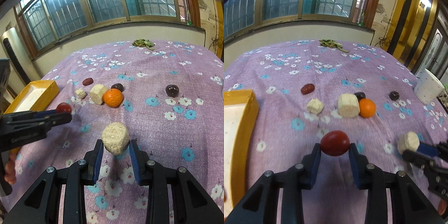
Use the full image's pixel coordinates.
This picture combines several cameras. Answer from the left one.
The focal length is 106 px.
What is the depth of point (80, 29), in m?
1.052
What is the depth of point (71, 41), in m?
1.100
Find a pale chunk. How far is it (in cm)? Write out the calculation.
Pixel: (115, 138)
Endpoints: (105, 127), (126, 148)
Apparent size = √((126 − 105)² + (148 − 127)²) = 30 px
Physical size ≈ 3.4 cm
Distance from the camera = focal length × physical size ÷ apparent size = 106 × 3.4 ÷ 30 = 12.0 cm
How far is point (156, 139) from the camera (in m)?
0.143
